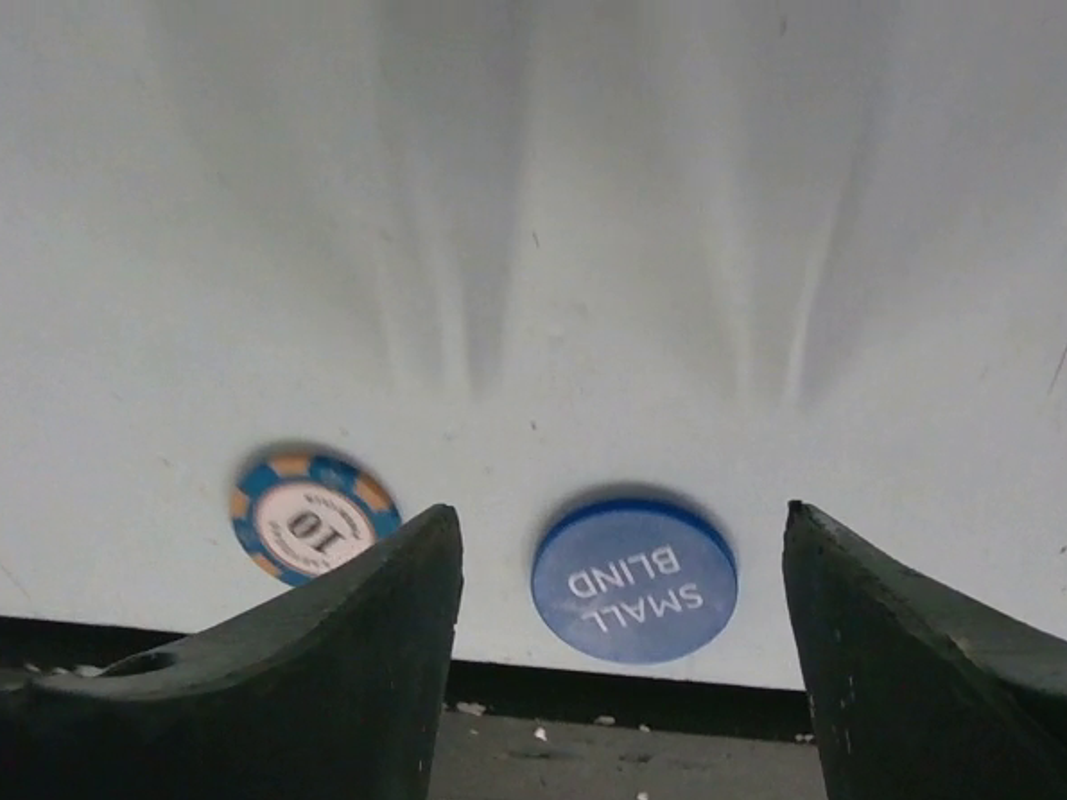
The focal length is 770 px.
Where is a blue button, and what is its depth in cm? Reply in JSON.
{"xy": [637, 587], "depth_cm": 18.3}
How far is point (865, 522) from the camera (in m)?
0.173
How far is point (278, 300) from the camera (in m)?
0.151
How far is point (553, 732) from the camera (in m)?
0.211
